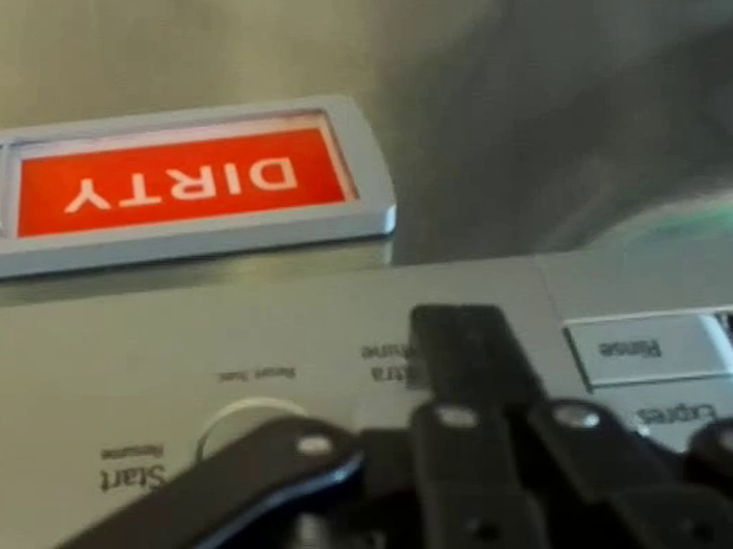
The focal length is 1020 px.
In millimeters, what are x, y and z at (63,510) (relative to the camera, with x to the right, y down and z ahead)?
(-49, 38, 161)

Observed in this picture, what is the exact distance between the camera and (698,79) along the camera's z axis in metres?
0.310

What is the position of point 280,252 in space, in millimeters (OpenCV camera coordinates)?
(-19, -5, 224)

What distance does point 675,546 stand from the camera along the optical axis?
0.098 m

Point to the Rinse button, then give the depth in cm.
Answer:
[643,350], 19.1 cm

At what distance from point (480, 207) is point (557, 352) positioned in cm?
6.9

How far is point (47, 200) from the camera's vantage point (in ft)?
0.741

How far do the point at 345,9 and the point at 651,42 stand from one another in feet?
0.316

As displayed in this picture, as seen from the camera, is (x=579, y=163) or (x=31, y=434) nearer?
(x=31, y=434)

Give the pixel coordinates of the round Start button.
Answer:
[251,424]

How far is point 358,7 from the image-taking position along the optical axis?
1.105 feet

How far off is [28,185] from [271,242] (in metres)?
0.060

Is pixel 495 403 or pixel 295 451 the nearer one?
pixel 295 451

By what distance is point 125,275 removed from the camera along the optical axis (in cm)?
21.5

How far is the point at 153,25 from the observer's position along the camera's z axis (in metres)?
0.320

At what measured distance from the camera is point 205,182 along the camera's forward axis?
0.234 m

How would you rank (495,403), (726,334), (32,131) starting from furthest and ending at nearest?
(32,131)
(726,334)
(495,403)

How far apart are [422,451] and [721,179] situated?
173mm

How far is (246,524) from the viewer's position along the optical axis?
10.5 cm
